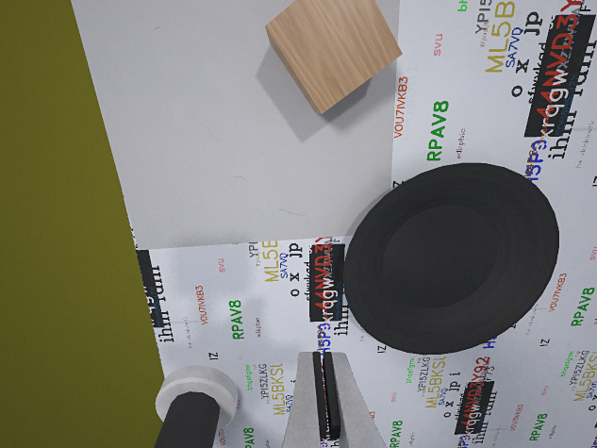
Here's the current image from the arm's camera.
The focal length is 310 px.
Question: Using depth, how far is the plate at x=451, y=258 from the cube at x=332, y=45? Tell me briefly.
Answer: Best guess: 23.1 centimetres.

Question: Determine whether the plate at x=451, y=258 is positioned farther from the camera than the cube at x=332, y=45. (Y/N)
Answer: Y

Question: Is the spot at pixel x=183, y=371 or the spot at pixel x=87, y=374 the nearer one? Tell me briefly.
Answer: Should be the spot at pixel x=183, y=371.

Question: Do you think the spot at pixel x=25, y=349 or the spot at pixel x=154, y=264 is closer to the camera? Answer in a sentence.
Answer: The spot at pixel x=154, y=264 is the nearer one.

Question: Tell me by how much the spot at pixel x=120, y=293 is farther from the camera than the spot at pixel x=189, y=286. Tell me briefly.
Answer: 73.2 centimetres.

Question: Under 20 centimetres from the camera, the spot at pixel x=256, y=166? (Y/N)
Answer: N

